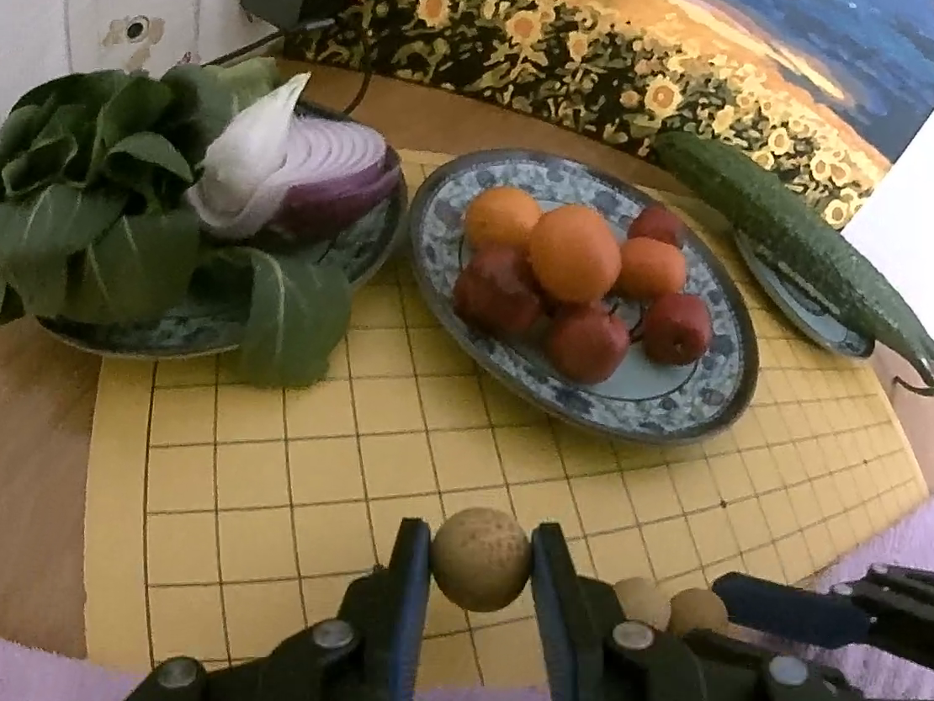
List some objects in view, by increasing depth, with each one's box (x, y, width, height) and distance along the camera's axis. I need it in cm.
yellow grid board: [85, 240, 841, 447]; 13.9 cm
halved red onion: [188, 117, 212, 125]; 15.1 cm
green leafy vegetable: [239, 248, 113, 139]; 15.2 cm
orange fruit: [528, 205, 94, 99]; 16.0 cm
blue patterned plate: [39, 104, 369, 255]; 16.1 cm
orange fruit: [464, 186, 79, 64]; 19.7 cm
red apple: [640, 293, 72, 73]; 20.0 cm
blue patterned plate: [410, 150, 348, 294]; 20.1 cm
orange fruit: [615, 236, 72, 64]; 21.1 cm
blue patterned plate: [734, 231, 141, 128]; 30.3 cm

